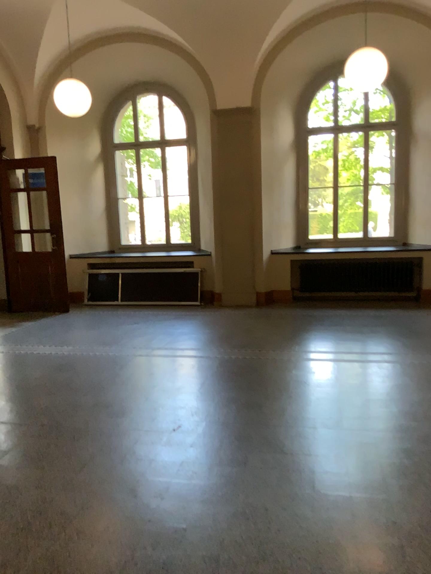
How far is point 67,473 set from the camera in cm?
287

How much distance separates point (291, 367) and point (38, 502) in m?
2.73

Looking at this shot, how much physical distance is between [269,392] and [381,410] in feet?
3.02

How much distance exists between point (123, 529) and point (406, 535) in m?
1.34

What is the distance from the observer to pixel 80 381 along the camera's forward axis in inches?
177

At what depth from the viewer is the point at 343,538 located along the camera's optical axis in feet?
7.22

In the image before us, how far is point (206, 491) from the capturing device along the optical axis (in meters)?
2.63

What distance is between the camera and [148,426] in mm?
3500

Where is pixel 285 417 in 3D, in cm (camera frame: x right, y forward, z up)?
(53, 356, -102)

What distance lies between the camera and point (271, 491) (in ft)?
8.53

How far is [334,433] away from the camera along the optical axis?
3.28 meters

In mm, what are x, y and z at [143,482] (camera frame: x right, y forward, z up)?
(-409, 2746, -1164)

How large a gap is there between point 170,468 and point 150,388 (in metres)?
1.45

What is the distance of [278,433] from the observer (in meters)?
3.30

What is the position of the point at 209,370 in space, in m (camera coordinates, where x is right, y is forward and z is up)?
(-0.06, 4.73, -0.89)

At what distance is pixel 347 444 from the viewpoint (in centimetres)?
311
